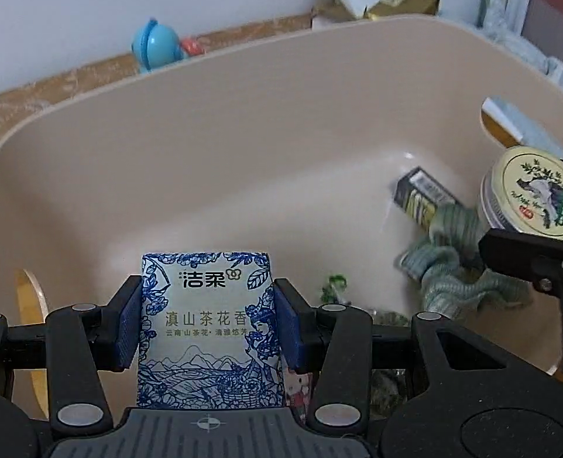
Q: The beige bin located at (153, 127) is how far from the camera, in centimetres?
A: about 22.3 centimetres
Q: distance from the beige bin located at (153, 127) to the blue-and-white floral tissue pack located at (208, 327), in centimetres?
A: about 13.3 centimetres
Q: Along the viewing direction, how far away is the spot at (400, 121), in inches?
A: about 12.3 inches
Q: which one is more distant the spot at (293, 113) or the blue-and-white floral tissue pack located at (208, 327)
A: the spot at (293, 113)
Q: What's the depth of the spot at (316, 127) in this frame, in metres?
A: about 0.284 metres
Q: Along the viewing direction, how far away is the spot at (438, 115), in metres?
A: about 0.300 metres
